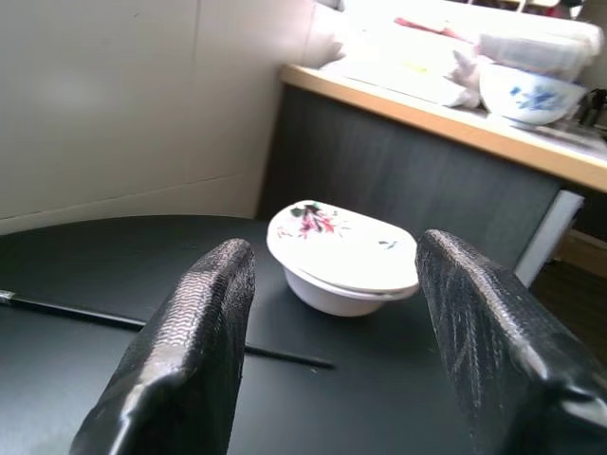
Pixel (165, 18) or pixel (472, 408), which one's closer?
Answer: pixel (472, 408)
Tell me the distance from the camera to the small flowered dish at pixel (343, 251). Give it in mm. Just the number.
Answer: 393
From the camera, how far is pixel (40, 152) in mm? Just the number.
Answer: 335
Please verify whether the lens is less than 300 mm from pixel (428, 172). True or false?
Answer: False
